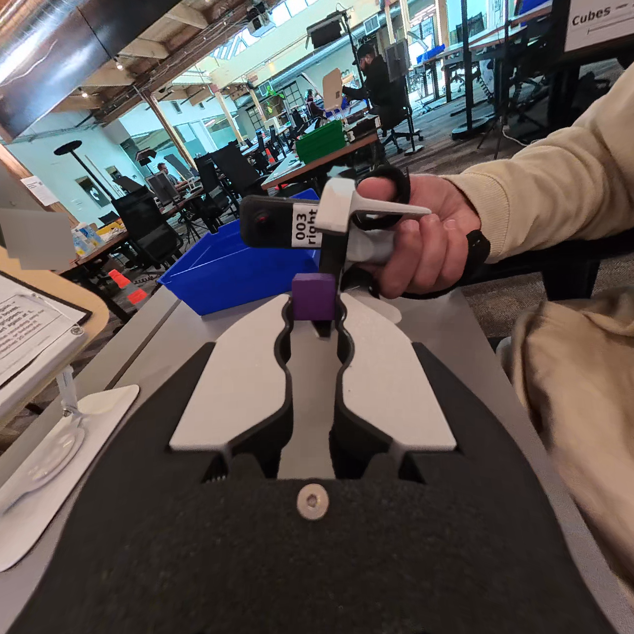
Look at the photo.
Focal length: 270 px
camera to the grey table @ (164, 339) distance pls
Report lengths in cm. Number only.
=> 53.3
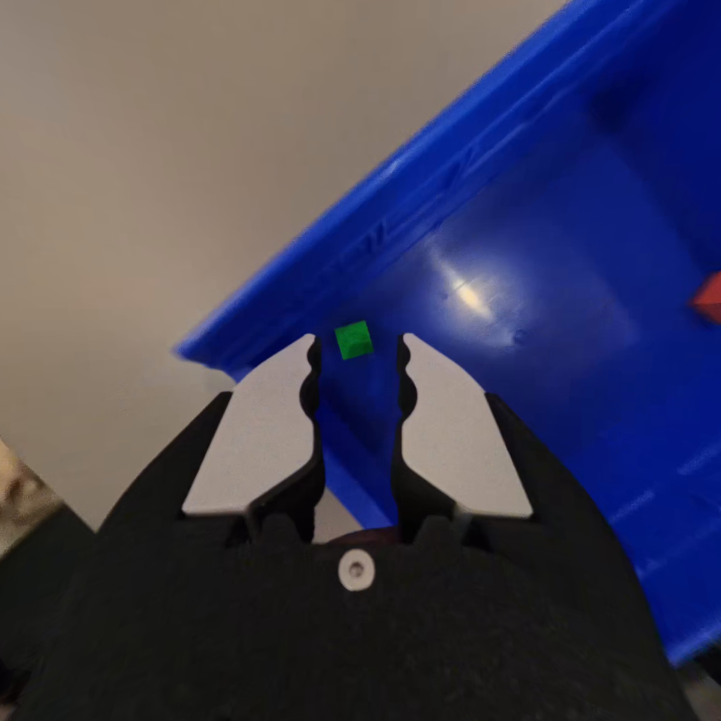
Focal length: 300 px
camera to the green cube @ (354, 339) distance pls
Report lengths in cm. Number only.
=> 18.7
